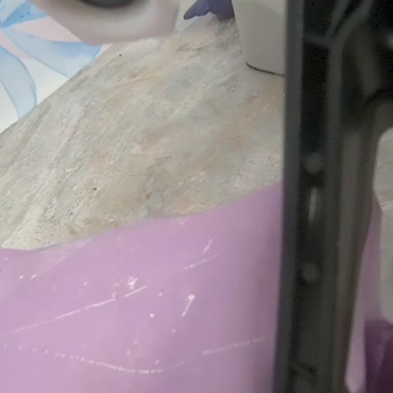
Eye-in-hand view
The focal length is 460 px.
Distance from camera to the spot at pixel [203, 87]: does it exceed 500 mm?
No.

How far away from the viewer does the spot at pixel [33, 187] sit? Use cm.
36.4 cm.

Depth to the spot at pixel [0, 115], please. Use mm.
494 mm.

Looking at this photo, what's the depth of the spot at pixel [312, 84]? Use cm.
6.8 cm.

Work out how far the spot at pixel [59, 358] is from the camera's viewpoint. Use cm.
11.9 cm.

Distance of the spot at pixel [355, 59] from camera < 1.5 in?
No.

